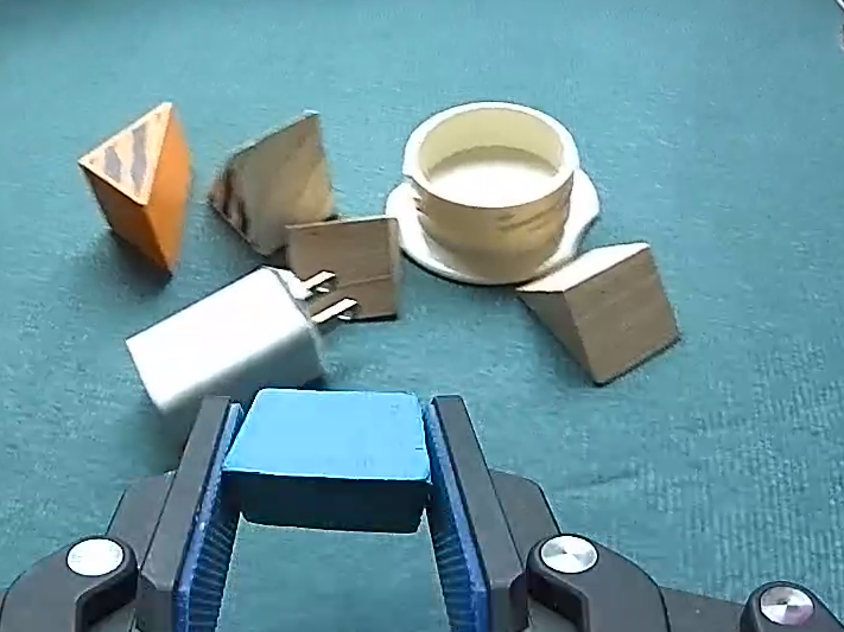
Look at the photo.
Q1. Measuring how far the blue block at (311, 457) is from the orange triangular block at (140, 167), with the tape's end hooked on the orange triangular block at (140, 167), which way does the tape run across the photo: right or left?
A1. right

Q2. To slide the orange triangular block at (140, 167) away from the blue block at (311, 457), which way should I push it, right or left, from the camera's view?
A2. left

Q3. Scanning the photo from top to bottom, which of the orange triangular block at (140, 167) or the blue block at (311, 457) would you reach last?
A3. the blue block

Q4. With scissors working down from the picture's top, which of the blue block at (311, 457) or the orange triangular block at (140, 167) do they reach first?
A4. the orange triangular block

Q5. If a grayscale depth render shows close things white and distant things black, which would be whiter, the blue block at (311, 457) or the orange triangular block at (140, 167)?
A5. the blue block

